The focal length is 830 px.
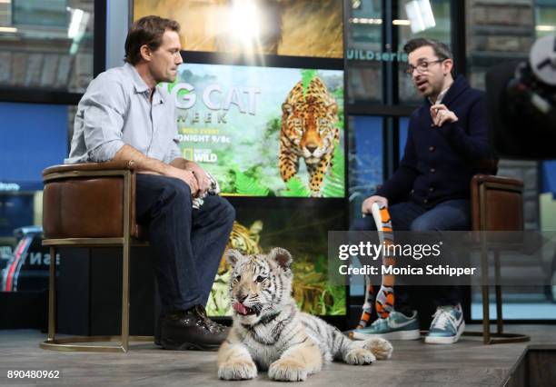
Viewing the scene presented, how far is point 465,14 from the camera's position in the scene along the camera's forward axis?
5.32m

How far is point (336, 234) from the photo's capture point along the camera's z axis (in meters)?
4.43

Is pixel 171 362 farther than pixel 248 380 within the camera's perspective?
Yes

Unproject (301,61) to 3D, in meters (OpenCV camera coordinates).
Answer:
(0.12, -0.71, 4.47)

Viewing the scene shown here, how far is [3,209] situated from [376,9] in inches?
104

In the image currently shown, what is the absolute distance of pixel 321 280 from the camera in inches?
175

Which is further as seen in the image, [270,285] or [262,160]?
[262,160]

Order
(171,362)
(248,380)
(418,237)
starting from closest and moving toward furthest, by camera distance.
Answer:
(248,380), (171,362), (418,237)

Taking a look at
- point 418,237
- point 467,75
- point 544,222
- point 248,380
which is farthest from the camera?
point 544,222

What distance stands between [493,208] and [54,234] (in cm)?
188

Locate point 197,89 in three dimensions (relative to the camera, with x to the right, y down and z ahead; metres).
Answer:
(-0.42, -0.54, 4.33)

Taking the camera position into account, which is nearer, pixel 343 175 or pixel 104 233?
pixel 104 233

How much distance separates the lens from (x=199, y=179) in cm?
339

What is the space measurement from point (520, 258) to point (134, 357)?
6.07 metres

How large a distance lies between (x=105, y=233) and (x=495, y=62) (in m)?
5.01

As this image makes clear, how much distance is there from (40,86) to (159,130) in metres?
1.65

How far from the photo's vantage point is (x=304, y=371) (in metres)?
2.33

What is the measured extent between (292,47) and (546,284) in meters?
3.16

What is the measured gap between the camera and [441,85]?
13.3 feet

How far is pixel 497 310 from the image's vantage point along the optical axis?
4055mm

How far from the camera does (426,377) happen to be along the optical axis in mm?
2414

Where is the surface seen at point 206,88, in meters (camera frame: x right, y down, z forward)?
(-0.37, -0.55, 4.34)

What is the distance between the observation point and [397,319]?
12.9ft
